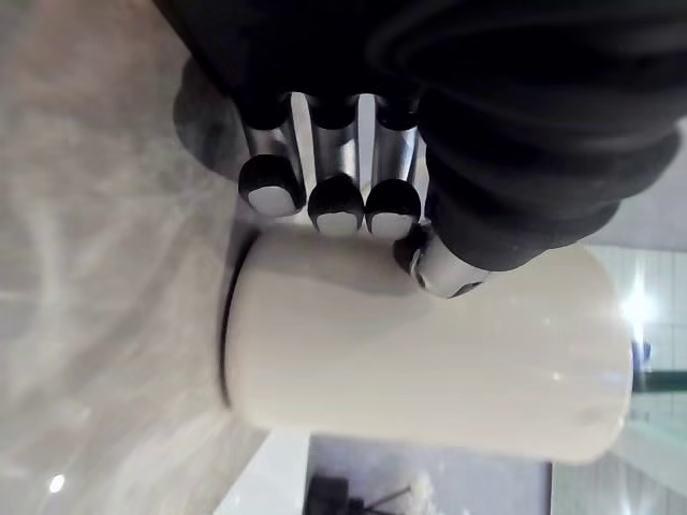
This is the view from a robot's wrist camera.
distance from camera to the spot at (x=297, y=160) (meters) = 0.117
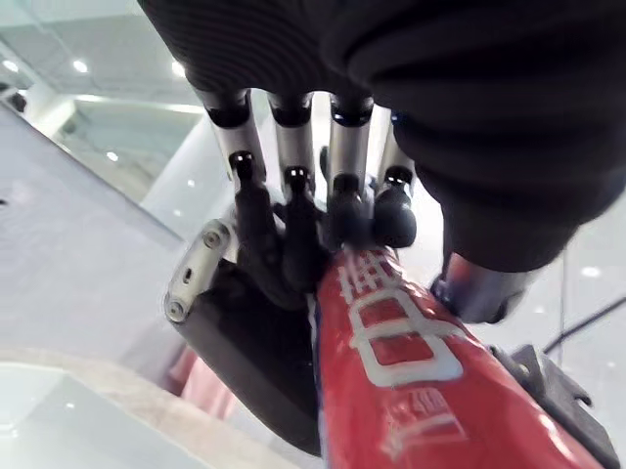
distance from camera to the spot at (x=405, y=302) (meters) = 0.086
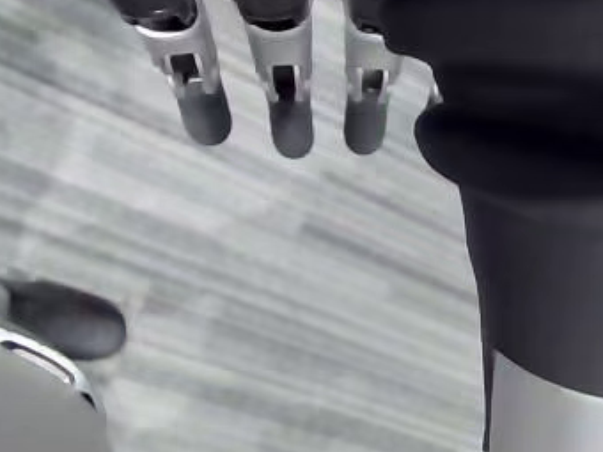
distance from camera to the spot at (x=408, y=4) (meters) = 0.064
